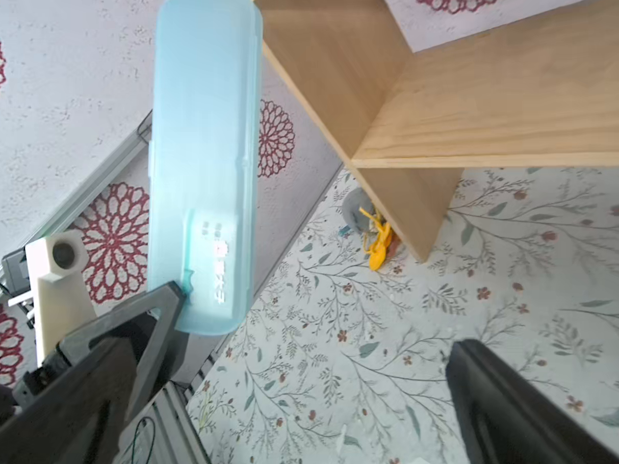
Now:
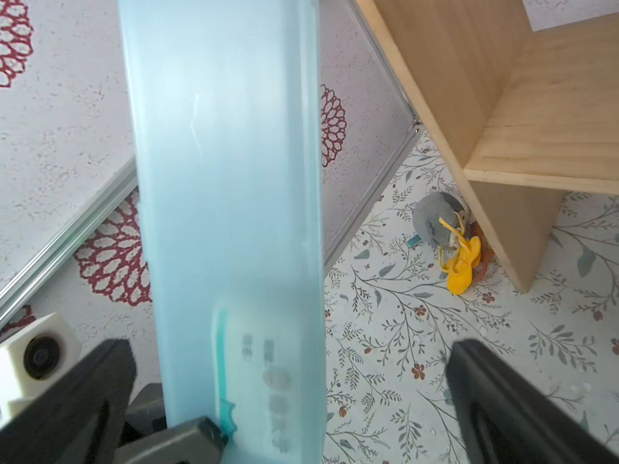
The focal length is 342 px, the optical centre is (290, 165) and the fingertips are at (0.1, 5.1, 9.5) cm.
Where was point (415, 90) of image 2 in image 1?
[303, 100]
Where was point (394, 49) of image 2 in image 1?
[283, 71]
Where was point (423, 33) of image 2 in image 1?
[307, 58]
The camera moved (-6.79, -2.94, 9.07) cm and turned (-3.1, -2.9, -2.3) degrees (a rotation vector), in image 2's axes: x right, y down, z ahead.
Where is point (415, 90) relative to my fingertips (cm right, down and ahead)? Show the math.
Same point in image 1: (303, 100)
Lens distortion: small
With the camera's turn undone = (303, 100) rotated by (3.1, 2.9, 2.3) degrees = (324, 81)
Parallax in x = 324 - 415 = -91 px
Pixels from centre = 324 - 290 = 34 px
Depth = (focal length · move right - pixels from centre · move ahead) / parallax = (342 · (-6.79) - 34 · 9.07) / (-91) = (-2322.18 - 308.38) / (-91) = -2630.56 / (-91) = 28.9 cm
Right of the camera ≈ 10.6 cm
Down from the camera ≈ -5.9 cm
From the fingertips = (right, down, depth) - fingertips = (10.6, -5.9, 28.9) - (0.1, 5.1, 9.5) = (10.5, -11.0, 19.4) cm
Would the fingertips close on that exact spot? no
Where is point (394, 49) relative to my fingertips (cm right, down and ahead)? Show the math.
Same point in image 1: (283, 71)
Lens distortion: small
With the camera's turn undone = (283, 71) rotated by (3.1, 2.9, 2.3) degrees = (305, 51)
Parallax in x = 305 - 394 = -89 px
Pixels from centre = 305 - 290 = 15 px
Depth = (focal length · move right - pixels from centre · move ahead) / parallax = (342 · (-6.79) - 15 · 9.07) / (-89) = (-2322.18 - 136.05) / (-89) = -2458.23 / (-89) = 27.6 cm
Right of the camera ≈ 8.4 cm
Down from the camera ≈ -8.8 cm
From the fingertips = (right, down, depth) - fingertips = (8.4, -8.8, 27.6) - (0.1, 5.1, 9.5) = (8.3, -13.9, 18.1) cm
Would the fingertips close on that exact spot? no
